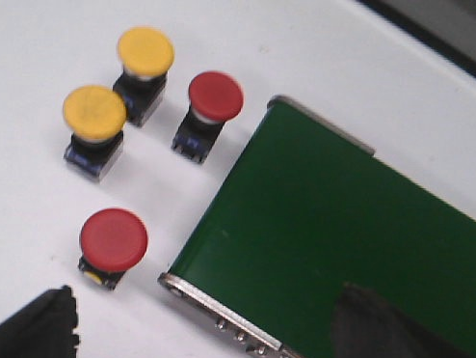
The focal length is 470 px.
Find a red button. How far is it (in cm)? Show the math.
Position in the image: (114, 235)
Edges: (80, 240), (146, 240)
Size in the image = 146 - 80 = 66 px
Real size ≈ 3.7 cm
Depth = focal length · real size / size in the image = 470 · 3.7 / 66 = 26.3 cm
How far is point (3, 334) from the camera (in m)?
0.09
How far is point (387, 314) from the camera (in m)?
0.10
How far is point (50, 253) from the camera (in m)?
0.33
